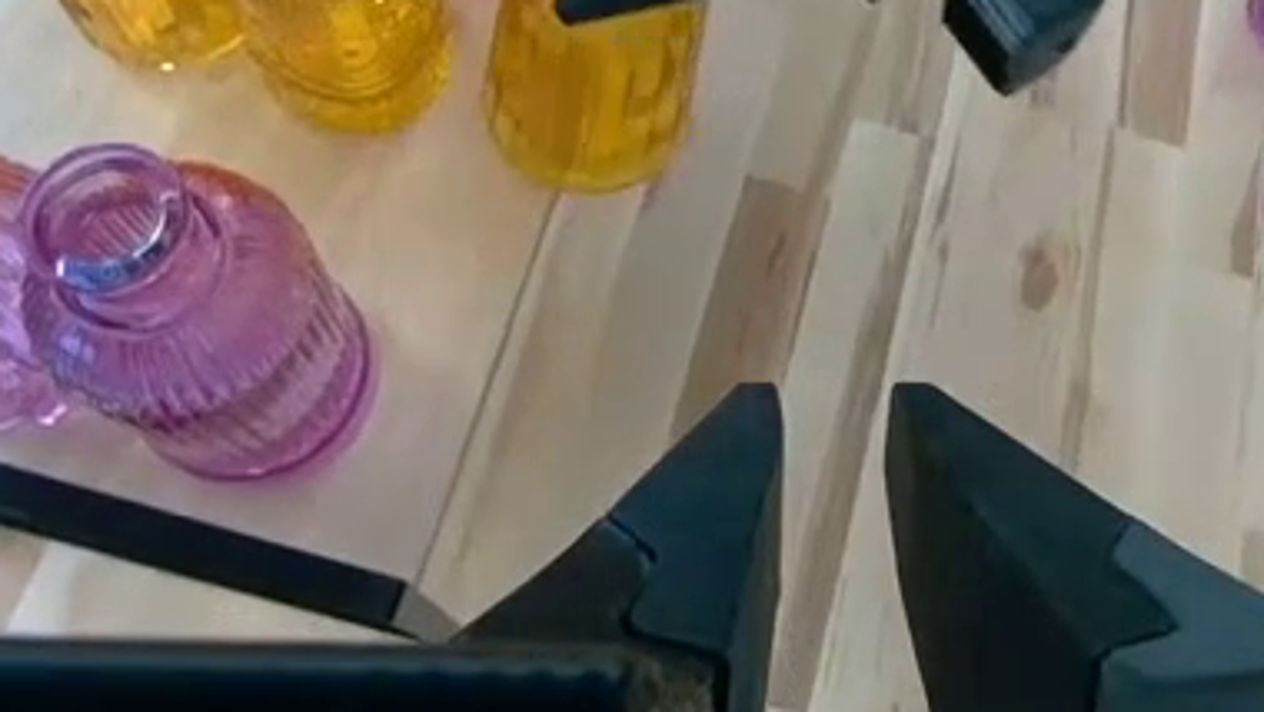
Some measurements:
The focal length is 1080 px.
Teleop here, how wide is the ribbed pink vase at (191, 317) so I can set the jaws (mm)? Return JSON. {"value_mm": 57}
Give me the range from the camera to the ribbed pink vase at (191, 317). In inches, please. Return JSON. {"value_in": 8.7}
